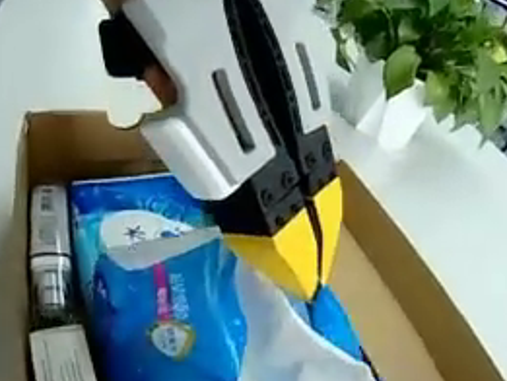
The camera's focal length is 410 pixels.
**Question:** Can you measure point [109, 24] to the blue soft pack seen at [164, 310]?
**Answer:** 9.9 centimetres

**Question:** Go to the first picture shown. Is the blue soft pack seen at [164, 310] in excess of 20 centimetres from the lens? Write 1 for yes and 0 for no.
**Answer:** 0

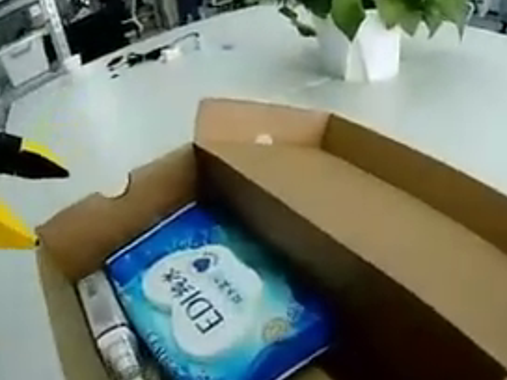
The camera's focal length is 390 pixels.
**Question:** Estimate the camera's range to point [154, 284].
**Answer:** 28.5 centimetres

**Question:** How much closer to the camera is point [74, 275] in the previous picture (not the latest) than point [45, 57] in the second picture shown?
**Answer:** 169.4 centimetres

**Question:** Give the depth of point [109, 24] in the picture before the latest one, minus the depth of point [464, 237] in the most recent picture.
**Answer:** -15.5 centimetres

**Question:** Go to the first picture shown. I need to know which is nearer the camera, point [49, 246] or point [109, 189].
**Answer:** point [49, 246]

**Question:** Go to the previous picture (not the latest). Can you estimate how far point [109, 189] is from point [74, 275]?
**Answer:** 8.2 centimetres

